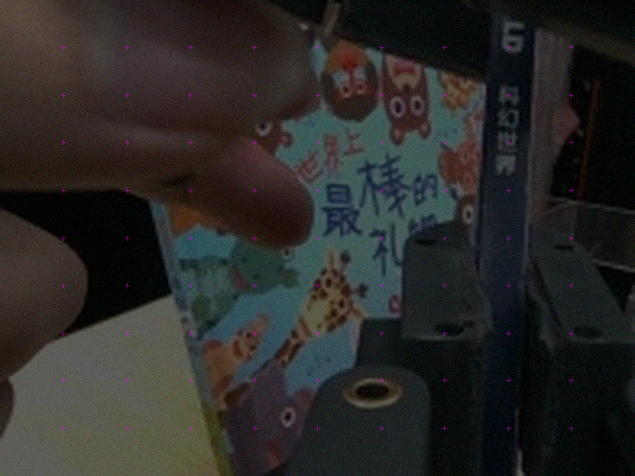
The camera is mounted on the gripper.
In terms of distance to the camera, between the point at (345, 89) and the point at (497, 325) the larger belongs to the point at (345, 89).
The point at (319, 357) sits 35.9 cm from the camera.
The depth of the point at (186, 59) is 6.6 cm.
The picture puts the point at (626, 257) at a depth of 45.0 cm.
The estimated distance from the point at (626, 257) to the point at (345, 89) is 22.7 cm.
